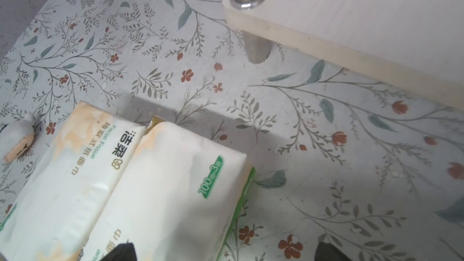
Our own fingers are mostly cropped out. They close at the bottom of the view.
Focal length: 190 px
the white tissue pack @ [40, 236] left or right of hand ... left
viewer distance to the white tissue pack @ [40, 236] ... 0.150 m
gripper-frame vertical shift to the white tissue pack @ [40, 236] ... down: 0.038 m
